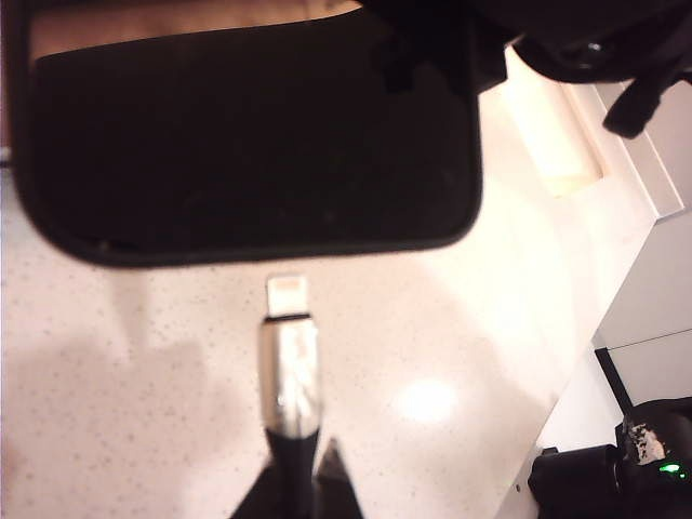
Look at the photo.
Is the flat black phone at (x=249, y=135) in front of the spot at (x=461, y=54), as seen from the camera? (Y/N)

Y

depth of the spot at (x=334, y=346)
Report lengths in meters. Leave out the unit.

0.21

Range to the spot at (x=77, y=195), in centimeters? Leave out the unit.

6

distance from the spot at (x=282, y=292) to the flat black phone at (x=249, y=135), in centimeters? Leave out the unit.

4

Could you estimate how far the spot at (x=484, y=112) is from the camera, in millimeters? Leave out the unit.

483

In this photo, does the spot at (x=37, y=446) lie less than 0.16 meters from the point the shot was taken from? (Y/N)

Y

